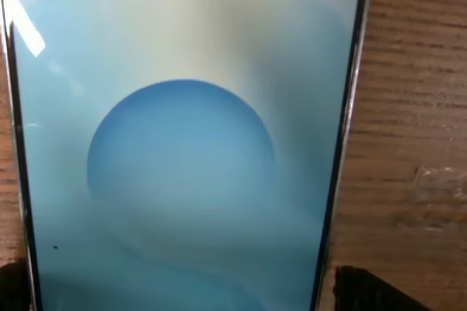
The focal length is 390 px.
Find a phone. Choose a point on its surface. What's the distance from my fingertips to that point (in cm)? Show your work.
Where the fingertips would meet: at (186, 286), depth ≈ 9.5 cm
Phone: at (183, 38), depth ≈ 8.1 cm
Forward = object depth − fingertip depth = 8.1 − 9.5 = -1.4 cm
Right of the fingertips ≈ -0.1 cm
Down from the fingertips ≈ -5.7 cm
Straight-line distance = √(forward² + right² + down²) = √((-1.4)² + (-0.1)² + (-5.7)²) = 5.9 cm
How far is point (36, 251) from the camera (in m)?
0.092
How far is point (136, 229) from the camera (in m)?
0.091
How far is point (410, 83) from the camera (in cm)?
9.1
